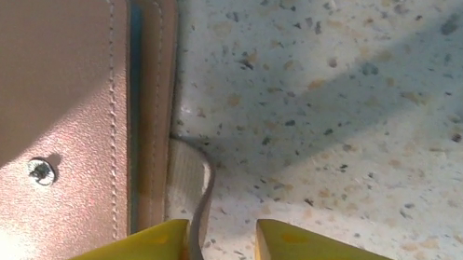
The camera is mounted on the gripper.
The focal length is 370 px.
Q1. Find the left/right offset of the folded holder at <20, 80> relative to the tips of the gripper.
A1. left: 5.1 cm

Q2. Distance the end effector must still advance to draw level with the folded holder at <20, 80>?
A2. 1.7 cm

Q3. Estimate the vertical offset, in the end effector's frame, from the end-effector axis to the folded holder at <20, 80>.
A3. up: 3.6 cm

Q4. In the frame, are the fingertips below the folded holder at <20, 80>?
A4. yes

